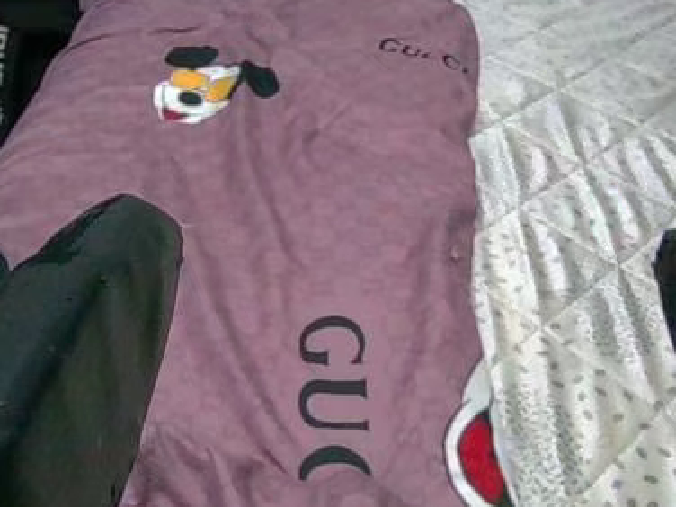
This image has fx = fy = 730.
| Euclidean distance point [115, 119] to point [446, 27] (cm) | 37 |
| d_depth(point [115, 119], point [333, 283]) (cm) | 16 |
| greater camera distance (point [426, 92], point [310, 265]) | point [426, 92] |
